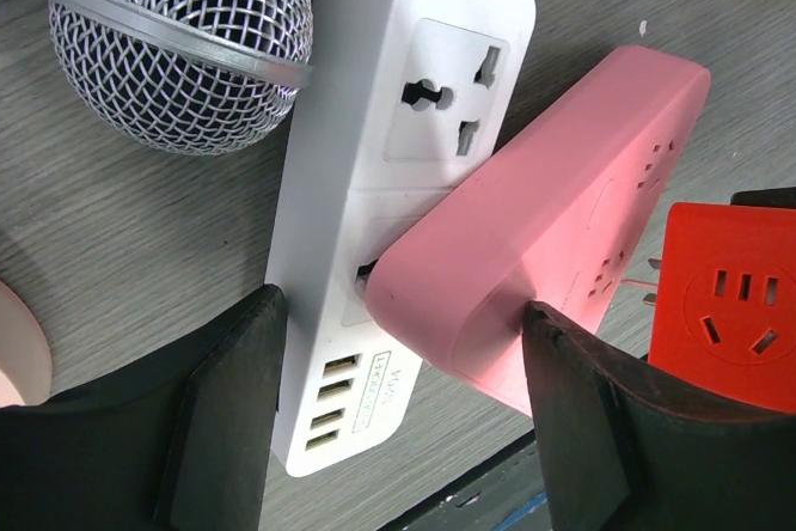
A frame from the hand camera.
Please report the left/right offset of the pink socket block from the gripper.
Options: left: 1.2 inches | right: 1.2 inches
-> right: 1.2 inches
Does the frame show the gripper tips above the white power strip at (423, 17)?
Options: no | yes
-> no
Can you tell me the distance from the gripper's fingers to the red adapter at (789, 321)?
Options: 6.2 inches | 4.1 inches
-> 4.1 inches
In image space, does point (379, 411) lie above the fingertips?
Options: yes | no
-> no
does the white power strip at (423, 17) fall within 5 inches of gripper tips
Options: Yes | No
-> Yes
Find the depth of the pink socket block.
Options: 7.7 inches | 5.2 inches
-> 5.2 inches
